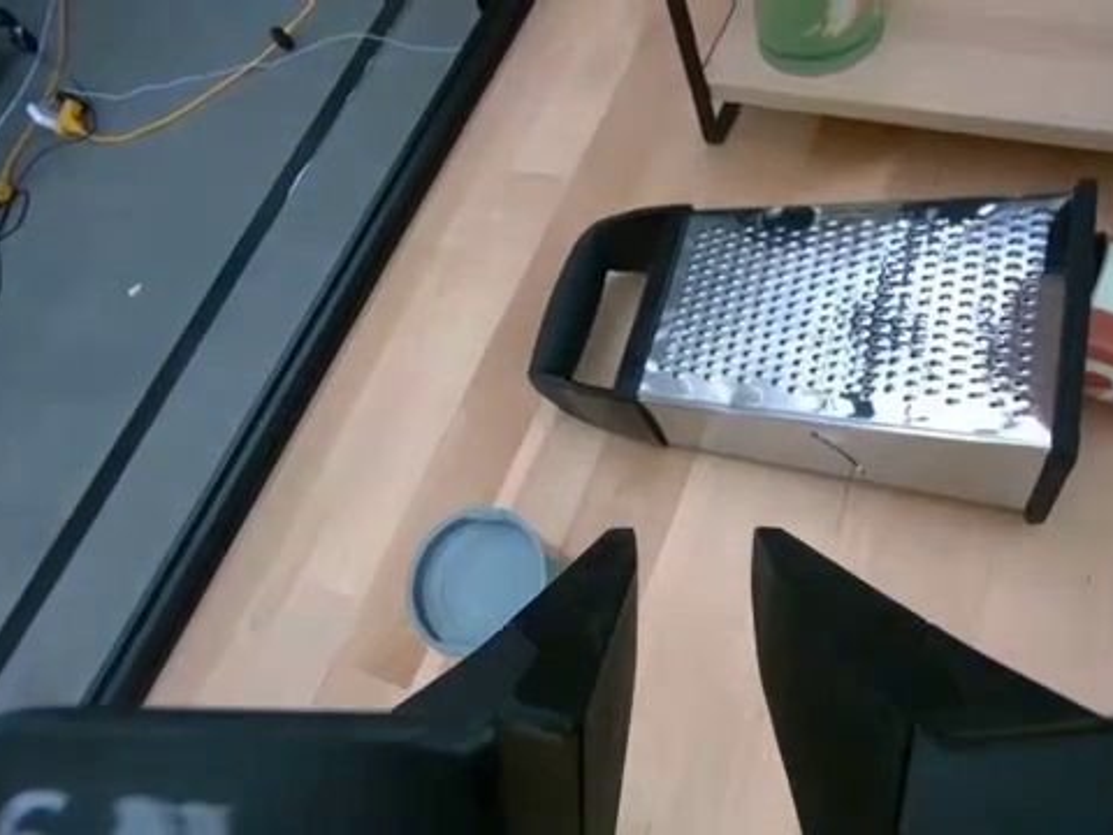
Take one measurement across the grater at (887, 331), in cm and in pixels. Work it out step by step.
Real size ~ 24.1 cm
Opposite edges: (552, 293), (1084, 354)
Size in the image = sqrt((1084 - 552)**2 + (354 - 293)**2) = 535 px
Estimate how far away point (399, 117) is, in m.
1.845
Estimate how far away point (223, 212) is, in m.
1.898
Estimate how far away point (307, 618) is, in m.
0.396
